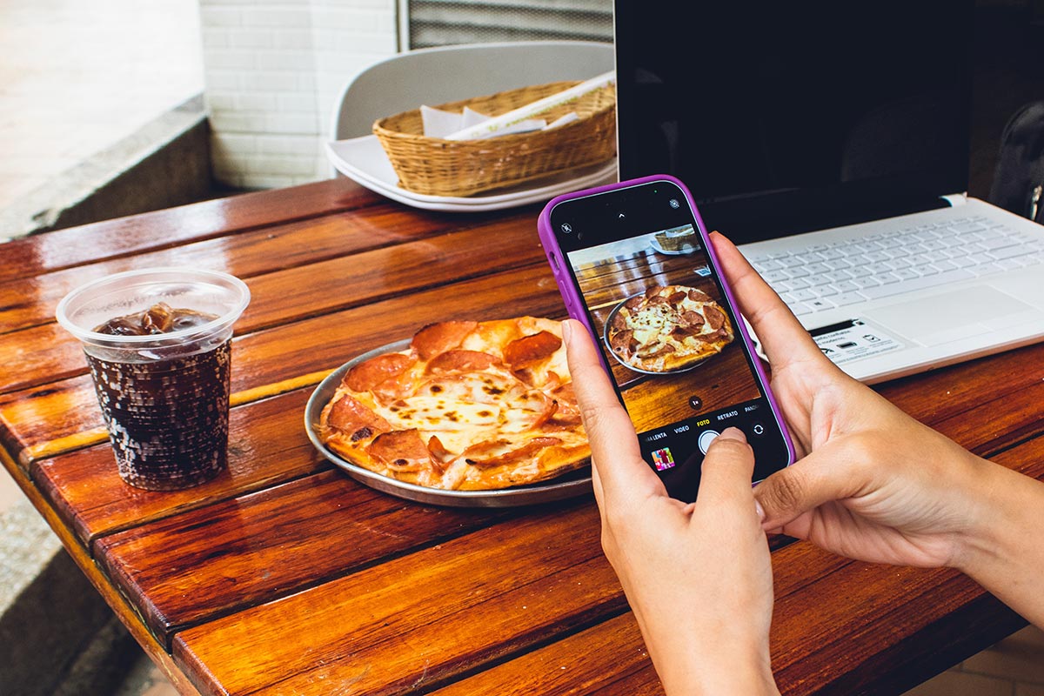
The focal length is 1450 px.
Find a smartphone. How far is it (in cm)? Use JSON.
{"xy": [663, 325], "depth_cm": 60.8}
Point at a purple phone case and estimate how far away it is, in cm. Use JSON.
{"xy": [578, 302], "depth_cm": 59.5}
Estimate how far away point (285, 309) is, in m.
0.822
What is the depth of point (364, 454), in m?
0.636
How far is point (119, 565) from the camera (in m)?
0.593
